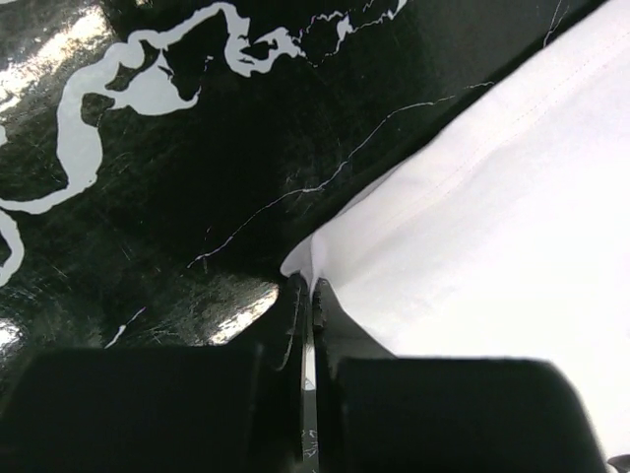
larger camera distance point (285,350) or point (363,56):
Point (363,56)
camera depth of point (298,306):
11.1 cm
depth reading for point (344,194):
14.3 cm
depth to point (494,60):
13.8 cm
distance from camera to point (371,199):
14.6 cm
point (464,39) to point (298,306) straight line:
10.6 cm
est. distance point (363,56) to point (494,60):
5.2 cm
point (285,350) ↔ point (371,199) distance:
8.2 cm
